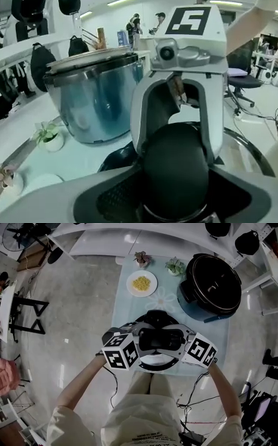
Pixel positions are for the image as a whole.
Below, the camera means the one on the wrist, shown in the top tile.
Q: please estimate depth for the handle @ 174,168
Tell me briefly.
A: The handle @ 174,168 appears at a camera distance of 8.8cm.
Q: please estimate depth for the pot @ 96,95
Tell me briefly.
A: The pot @ 96,95 appears at a camera distance of 23.3cm.
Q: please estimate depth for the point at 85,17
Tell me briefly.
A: The point at 85,17 appears at a camera distance of 422.9cm.
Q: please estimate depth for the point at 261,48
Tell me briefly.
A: The point at 261,48 appears at a camera distance of 175.9cm.
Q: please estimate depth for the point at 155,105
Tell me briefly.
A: The point at 155,105 appears at a camera distance of 14.8cm.
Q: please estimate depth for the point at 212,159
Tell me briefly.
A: The point at 212,159 appears at a camera distance of 7.7cm.
